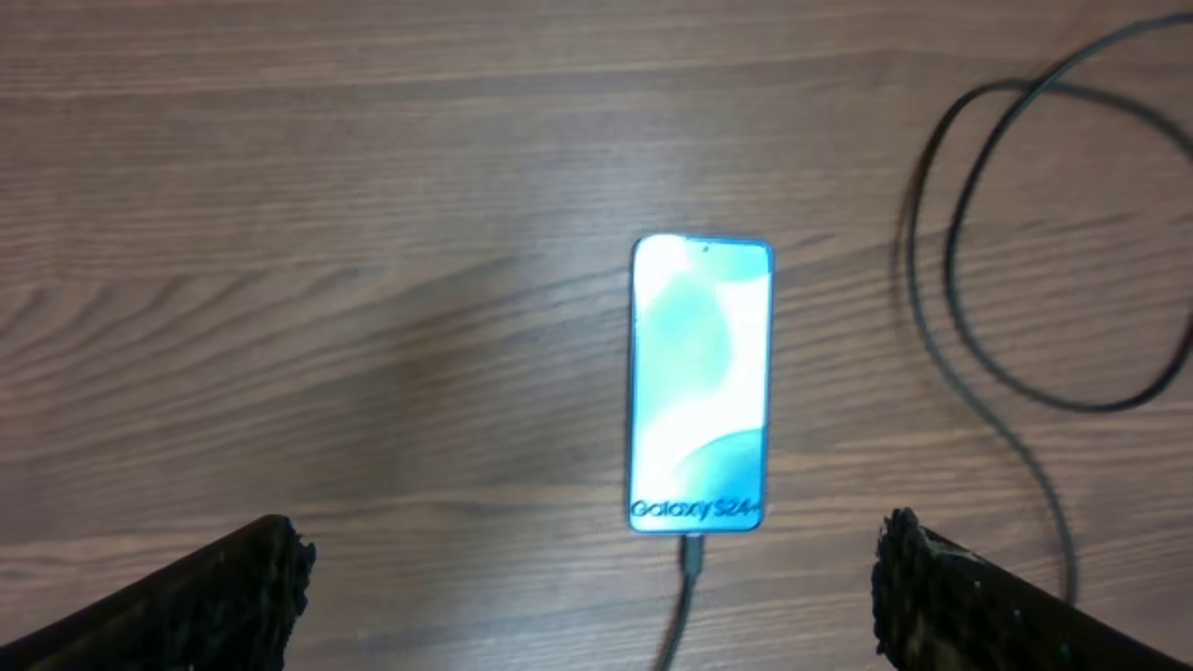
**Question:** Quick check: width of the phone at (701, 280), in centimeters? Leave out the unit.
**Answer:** 7.4

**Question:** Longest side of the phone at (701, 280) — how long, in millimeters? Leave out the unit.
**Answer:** 158

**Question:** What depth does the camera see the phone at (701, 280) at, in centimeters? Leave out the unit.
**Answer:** 32.2

